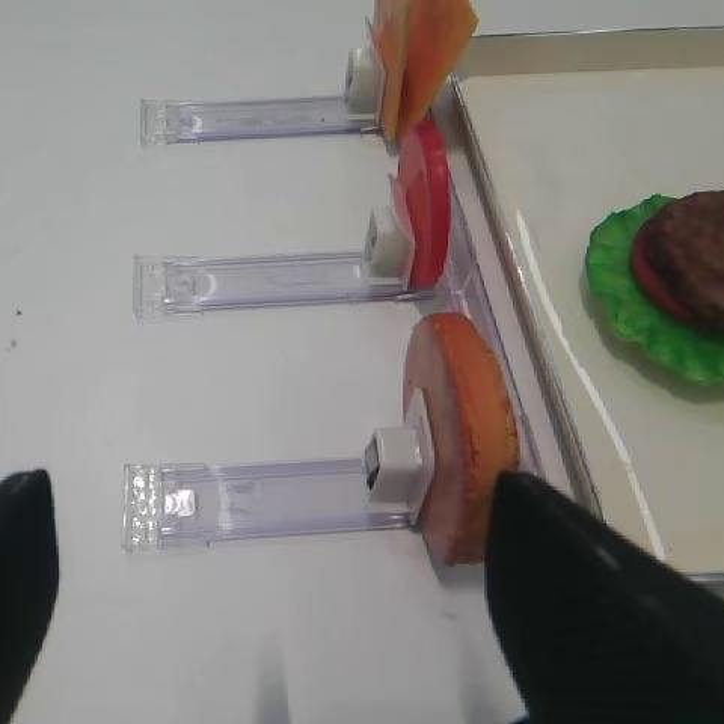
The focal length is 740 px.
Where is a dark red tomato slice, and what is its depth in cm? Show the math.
Pixel: (653, 290)
Edges: (633, 247), (674, 317)
Size in pixels = sqrt((674 - 633)**2 + (317 - 247)**2) = 81 px
True size ~ 4.2 cm
Depth = focal length * true size / size in pixels = 740 * 4.2 / 81 = 38.4 cm
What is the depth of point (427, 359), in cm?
28.5
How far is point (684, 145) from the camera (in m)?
0.46
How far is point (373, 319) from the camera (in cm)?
38.7
